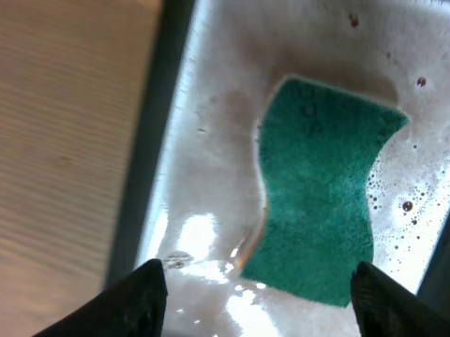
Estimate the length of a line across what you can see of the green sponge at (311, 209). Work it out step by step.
Real span ≈ 11.7 cm
Edges: (291, 292), (341, 91)
Apparent span = √((341 − 291)² + (292 − 91)²) = 207 px
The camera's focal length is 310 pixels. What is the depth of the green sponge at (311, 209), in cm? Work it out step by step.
Depth = focal length × real span ÷ apparent span = 310 × 11.7 ÷ 207 = 17.5 cm
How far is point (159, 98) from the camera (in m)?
0.18
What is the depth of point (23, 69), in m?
0.18
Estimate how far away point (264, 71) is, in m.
0.17
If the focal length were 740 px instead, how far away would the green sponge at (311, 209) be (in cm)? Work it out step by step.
Depth = focal length × real span ÷ apparent span = 740 × 11.7 ÷ 207 = 41.8 cm
